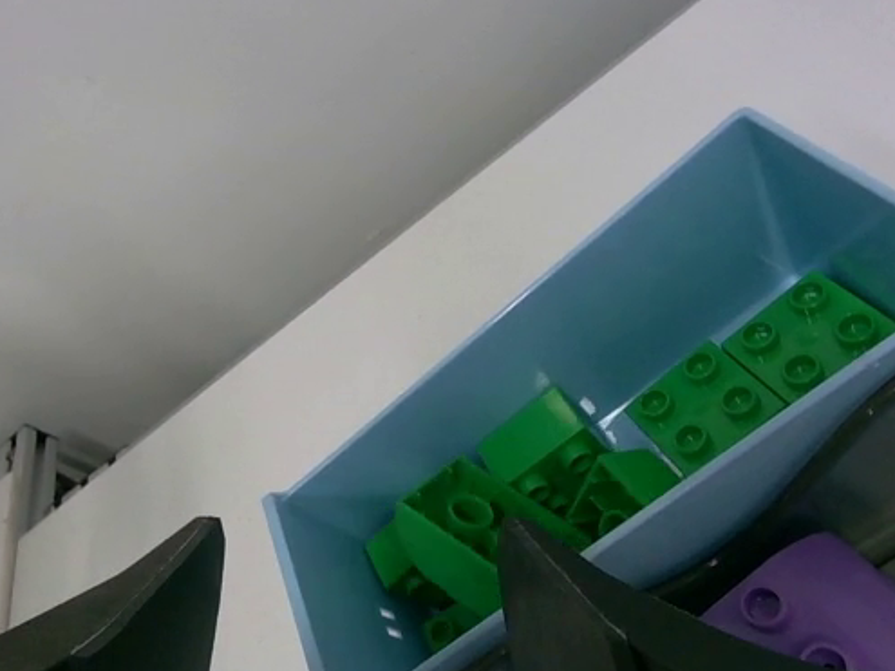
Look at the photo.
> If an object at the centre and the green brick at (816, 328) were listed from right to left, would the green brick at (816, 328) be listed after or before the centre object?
before
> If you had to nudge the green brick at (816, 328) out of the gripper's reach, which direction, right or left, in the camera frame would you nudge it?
right
